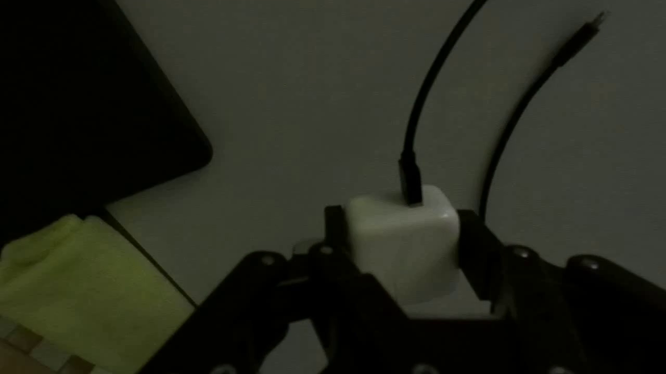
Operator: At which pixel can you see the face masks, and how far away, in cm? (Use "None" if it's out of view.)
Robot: None
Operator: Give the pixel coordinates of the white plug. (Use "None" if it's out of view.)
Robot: (x=406, y=255)
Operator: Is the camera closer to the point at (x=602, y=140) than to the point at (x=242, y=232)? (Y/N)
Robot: Y
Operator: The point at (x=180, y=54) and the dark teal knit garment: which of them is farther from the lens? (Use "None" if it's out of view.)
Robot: None
